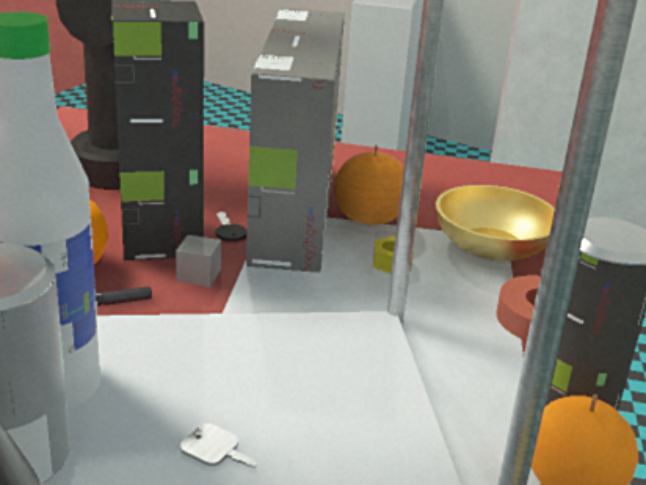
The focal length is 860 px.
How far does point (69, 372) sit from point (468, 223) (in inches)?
15.97

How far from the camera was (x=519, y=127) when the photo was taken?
2.517 m

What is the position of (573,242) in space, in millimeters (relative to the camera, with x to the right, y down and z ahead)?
(99, 0, 341)

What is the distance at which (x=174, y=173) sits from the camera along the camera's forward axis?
0.674 metres

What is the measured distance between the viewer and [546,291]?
354mm

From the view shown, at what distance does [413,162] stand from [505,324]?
0.502 feet

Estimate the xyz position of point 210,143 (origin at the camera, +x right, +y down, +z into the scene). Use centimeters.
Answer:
(-12.3, -10.9, 93.7)

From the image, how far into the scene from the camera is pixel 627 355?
512 mm

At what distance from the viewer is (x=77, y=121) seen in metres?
0.969

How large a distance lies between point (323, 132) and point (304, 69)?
0.049 m

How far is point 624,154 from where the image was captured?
249.6cm

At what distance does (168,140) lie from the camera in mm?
659

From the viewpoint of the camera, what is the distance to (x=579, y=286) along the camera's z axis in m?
0.495

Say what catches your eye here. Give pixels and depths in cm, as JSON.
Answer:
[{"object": "box", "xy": [159, 124], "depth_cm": 65.2}, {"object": "block", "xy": [198, 261], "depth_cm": 66.5}]
